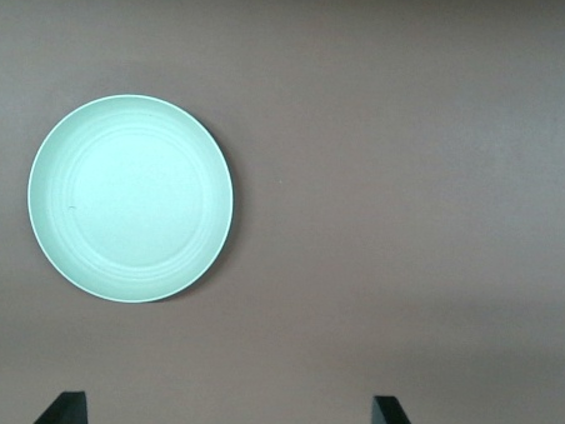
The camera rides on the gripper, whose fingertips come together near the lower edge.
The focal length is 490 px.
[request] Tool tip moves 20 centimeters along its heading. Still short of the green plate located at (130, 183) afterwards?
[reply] Yep.
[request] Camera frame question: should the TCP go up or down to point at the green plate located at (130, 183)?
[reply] Up.
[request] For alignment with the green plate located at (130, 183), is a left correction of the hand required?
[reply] Yep.
